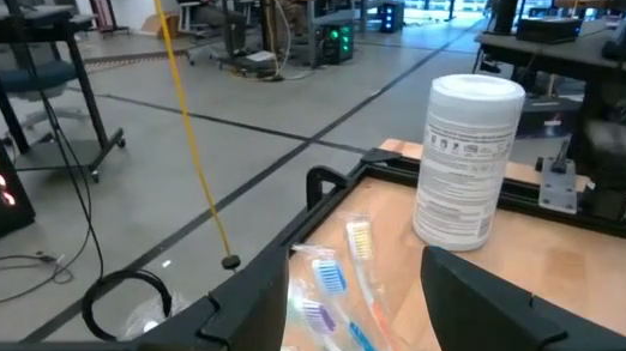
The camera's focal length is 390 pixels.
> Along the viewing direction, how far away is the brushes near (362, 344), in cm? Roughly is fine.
26 cm.
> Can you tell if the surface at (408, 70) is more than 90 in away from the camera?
Yes.
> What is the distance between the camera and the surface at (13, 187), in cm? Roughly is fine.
201 cm.
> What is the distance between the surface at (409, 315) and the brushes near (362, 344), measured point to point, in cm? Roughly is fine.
18 cm.
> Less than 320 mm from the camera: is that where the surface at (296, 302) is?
Yes.
